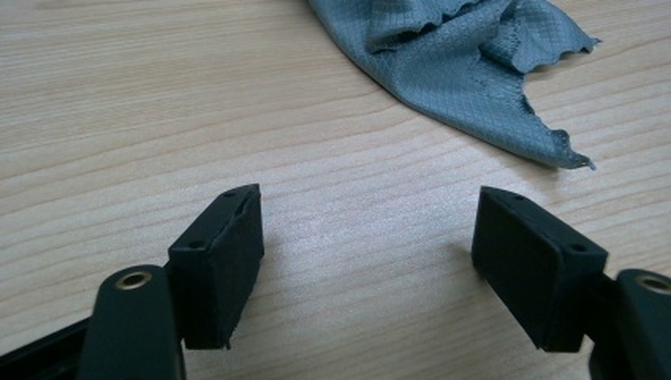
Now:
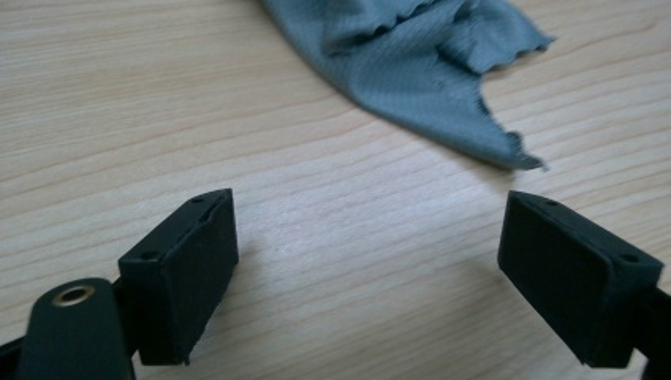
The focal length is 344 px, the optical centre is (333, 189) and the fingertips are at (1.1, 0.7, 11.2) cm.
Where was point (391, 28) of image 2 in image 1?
[437, 26]
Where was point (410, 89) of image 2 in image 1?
[452, 87]
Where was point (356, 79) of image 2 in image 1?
[400, 76]
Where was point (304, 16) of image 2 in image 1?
[349, 15]
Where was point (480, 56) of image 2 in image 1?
[523, 56]
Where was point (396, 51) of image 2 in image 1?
[440, 49]
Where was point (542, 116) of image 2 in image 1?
[587, 117]
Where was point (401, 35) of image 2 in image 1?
[446, 33]
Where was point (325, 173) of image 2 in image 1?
[368, 165]
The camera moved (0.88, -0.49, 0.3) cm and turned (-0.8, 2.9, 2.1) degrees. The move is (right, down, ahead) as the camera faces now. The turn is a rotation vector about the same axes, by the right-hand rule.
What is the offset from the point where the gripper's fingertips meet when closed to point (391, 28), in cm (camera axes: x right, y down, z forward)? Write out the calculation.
In image 1: (437, 26)
Lens distortion: small
With the camera's turn undone = (437, 26) rotated by (0.8, -2.9, -2.1) degrees = (413, 19)
Shift in x = 413 - 391 = 22 px
Pixels from centre = 413 - 333 = 80 px
Depth = (focal length · move right - pixels from centre · move ahead) / shift = (344 · 0.88 - 80 · 0.3) / 22 = (302.72 - 24) / 22 = 278.72 / 22 = 12.7 cm
Right of the camera = (x - centre x) · depth / focal length = (391 - 333) · 12.7 / 344 = 2.1 cm
Down from the camera = (y - centre y) · depth / focal length = (28 - 189) · 12.7 / 344 = -5.9 cm
Offset = (right, down, depth) - fingertips = (2.1, -5.9, 12.7) - (1.1, 0.7, 11.2) = (1.0, -6.6, 1.5) cm
Between the fingers? no
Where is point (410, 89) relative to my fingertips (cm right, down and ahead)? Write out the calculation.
In image 1: (452, 87)
Lens distortion: small
With the camera's turn undone = (452, 87) rotated by (0.8, -2.9, -2.1) degrees = (429, 79)
Shift in x = 429 - 410 = 19 px
Pixels from centre = 429 - 333 = 96 px
Depth = (focal length · move right - pixels from centre · move ahead) / shift = (344 · 0.88 - 96 · 0.3) / 19 = (302.72 - 28.8) / 19 = 273.92 / 19 = 14.4 cm
Right of the camera = (x - centre x) · depth / focal length = (410 - 333) · 14.4 / 344 = 3.2 cm
Down from the camera = (y - centre y) · depth / focal length = (89 - 189) · 14.4 / 344 = -4.2 cm
Offset = (right, down, depth) - fingertips = (3.2, -4.2, 14.4) - (1.1, 0.7, 11.2) = (2.1, -4.9, 3.2) cm
Between the fingers? no
